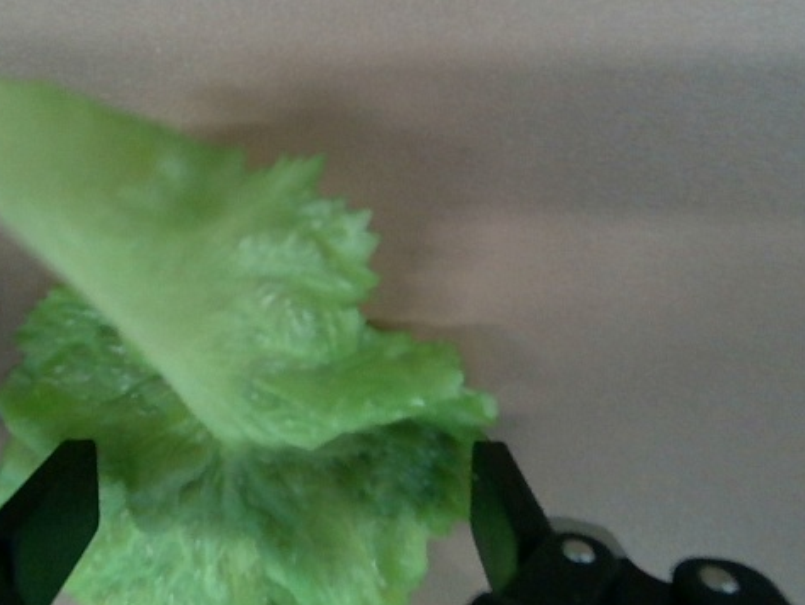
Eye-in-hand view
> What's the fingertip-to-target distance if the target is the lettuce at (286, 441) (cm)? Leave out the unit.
4.5
